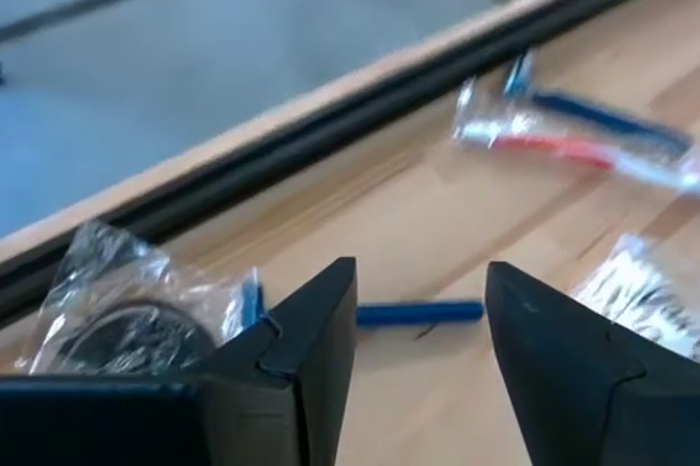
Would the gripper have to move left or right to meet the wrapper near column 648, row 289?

right

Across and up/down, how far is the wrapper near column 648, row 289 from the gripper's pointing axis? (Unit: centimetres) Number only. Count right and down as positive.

(11.6, 5.7)

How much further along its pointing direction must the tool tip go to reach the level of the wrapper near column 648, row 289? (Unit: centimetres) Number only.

9.9

